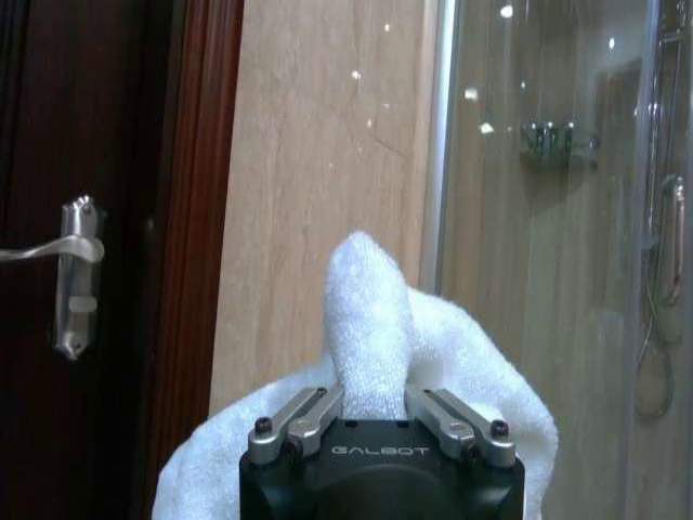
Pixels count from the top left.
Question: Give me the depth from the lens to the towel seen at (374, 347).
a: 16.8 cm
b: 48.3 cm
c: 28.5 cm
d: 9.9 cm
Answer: a

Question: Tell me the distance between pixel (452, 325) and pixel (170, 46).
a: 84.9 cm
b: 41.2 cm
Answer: b

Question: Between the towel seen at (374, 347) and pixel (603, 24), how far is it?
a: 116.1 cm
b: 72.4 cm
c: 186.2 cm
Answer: b

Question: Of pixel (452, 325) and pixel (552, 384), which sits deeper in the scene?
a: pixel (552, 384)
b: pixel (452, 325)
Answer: a

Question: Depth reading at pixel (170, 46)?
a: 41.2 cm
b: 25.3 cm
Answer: a

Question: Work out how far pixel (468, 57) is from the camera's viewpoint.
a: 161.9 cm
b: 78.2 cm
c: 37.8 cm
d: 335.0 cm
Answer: b

